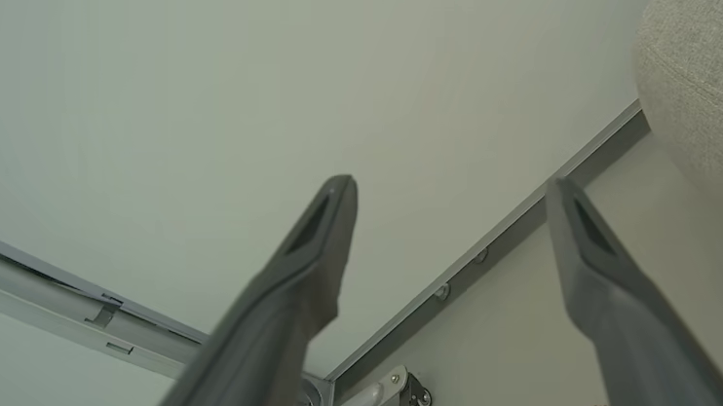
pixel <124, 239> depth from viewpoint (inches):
31.7
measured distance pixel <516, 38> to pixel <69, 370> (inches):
29.5
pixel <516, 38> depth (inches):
23.7
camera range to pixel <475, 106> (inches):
26.1
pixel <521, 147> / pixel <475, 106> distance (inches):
4.1
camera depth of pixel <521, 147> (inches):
27.5
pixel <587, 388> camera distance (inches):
23.2
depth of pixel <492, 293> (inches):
32.6
